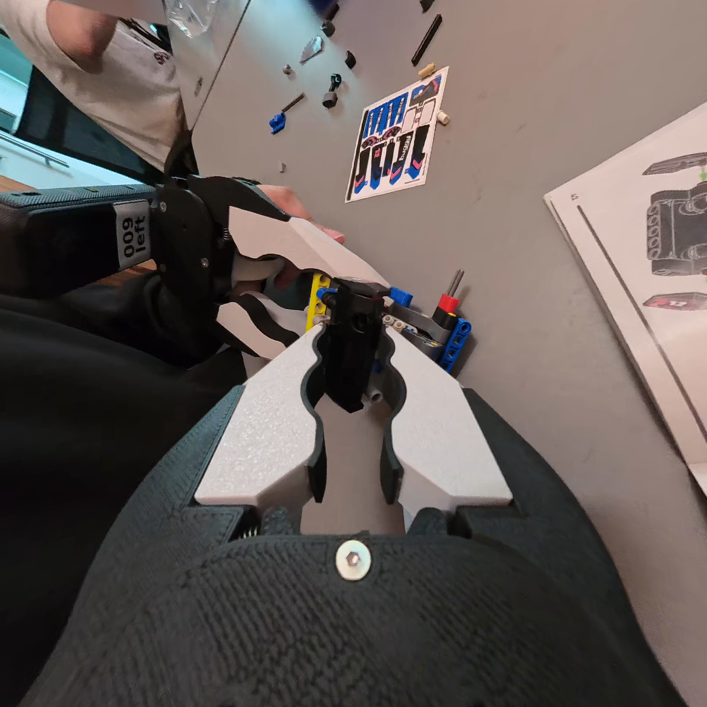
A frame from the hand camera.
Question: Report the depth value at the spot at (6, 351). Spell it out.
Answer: Twenty-four centimetres.

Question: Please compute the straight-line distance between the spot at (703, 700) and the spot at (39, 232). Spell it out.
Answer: Thirty-one centimetres.

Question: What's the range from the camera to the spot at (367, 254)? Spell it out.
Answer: Twenty-four centimetres.

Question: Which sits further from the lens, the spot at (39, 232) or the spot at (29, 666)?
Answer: The spot at (29, 666).

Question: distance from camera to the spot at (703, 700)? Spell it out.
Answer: Ten centimetres.

